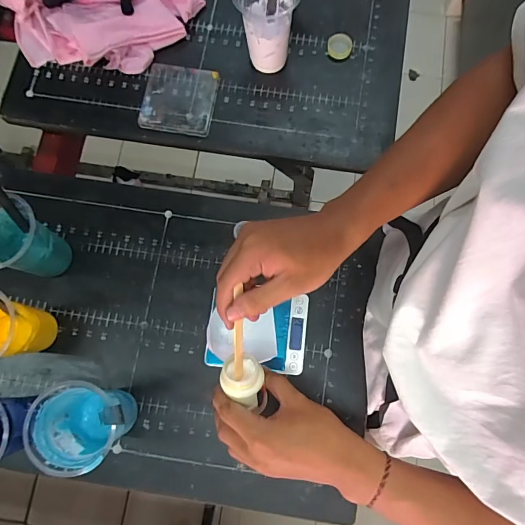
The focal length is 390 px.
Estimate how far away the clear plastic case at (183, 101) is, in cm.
58.5
